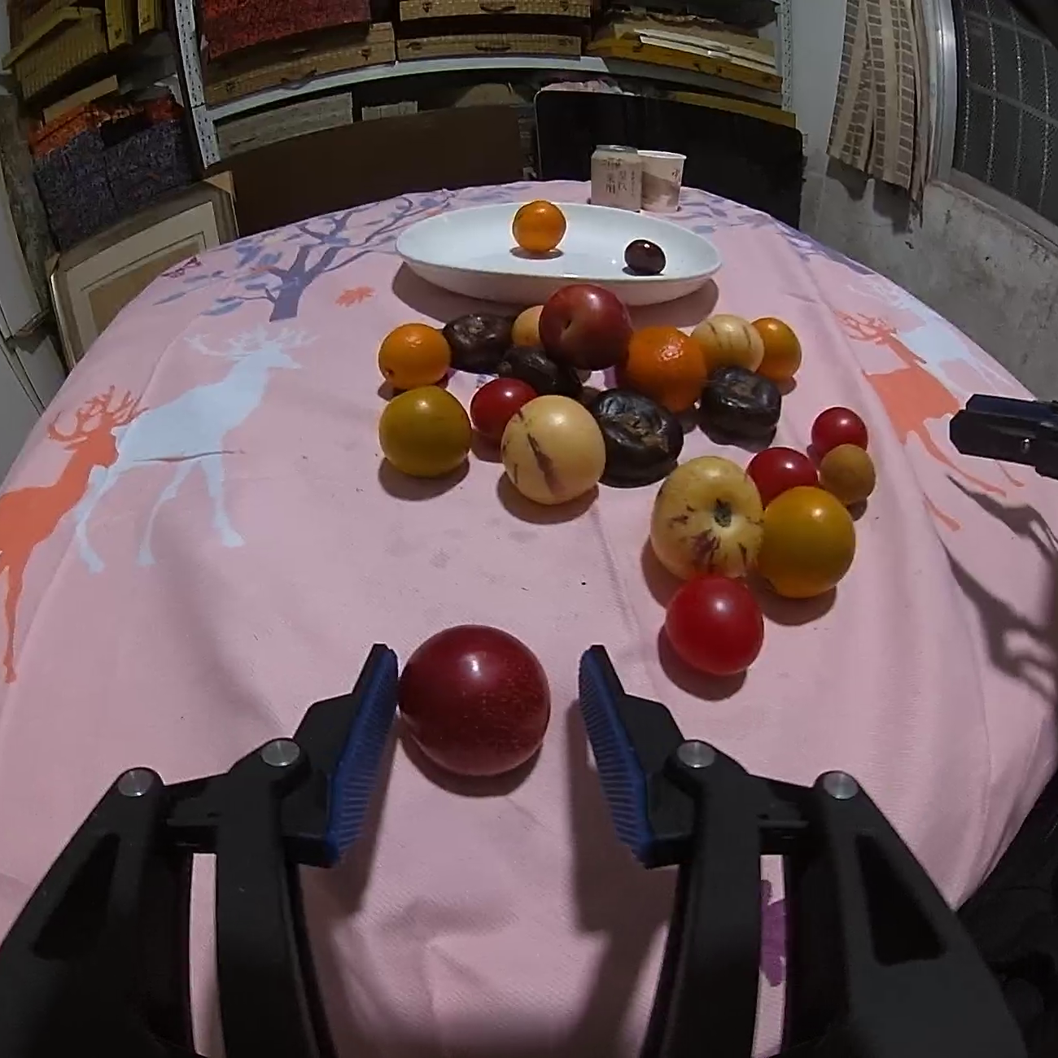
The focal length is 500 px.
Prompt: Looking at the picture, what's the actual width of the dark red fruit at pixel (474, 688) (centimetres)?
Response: 3.6 cm

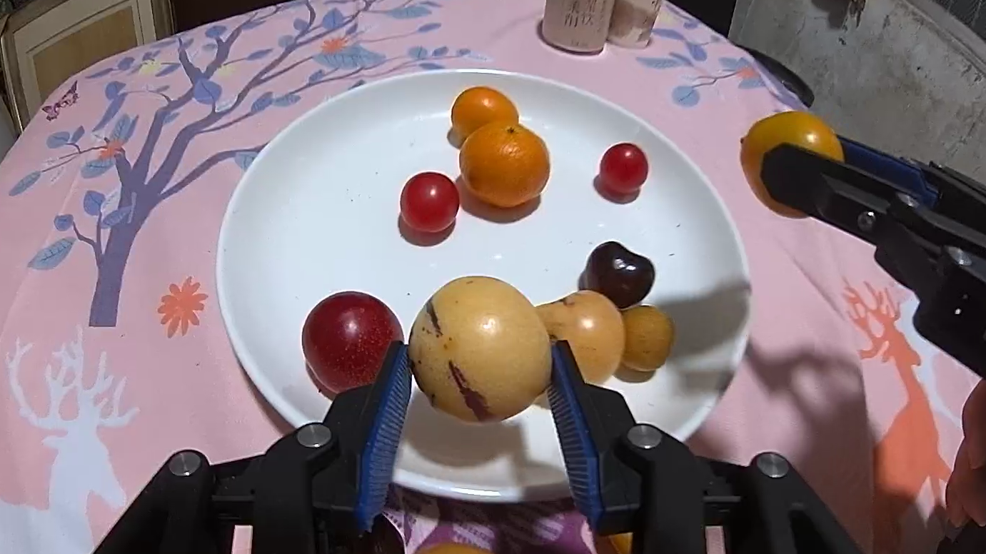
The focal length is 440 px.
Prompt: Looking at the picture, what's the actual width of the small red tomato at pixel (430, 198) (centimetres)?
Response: 2.9 cm

